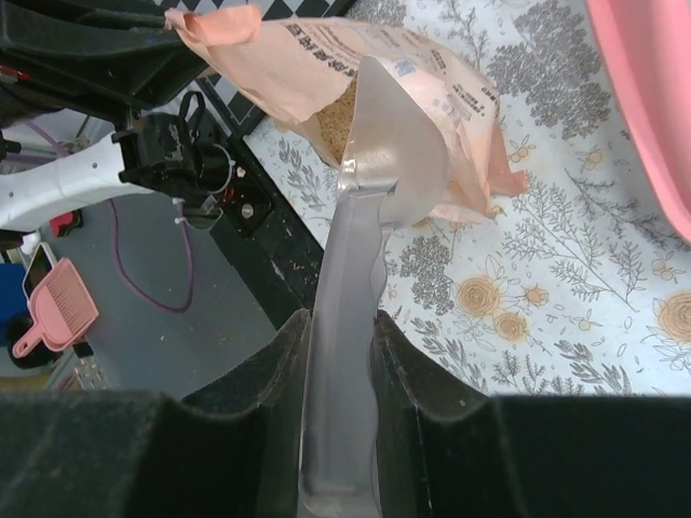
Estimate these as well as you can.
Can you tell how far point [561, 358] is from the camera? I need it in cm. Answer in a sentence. The distance between the lens and point [561, 358] is 39.2 cm.
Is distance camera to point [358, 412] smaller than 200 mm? yes
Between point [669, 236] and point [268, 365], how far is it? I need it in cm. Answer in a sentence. Taking depth into account, point [268, 365] and point [669, 236] are 38.6 cm apart.
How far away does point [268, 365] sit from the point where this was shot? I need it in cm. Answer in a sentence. From the lens, point [268, 365] is about 9.3 cm away.
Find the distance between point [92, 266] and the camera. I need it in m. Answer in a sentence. Point [92, 266] lies at roughly 0.758 m from the camera.
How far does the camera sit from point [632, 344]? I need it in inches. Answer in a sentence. The range from the camera to point [632, 344] is 14.4 in.
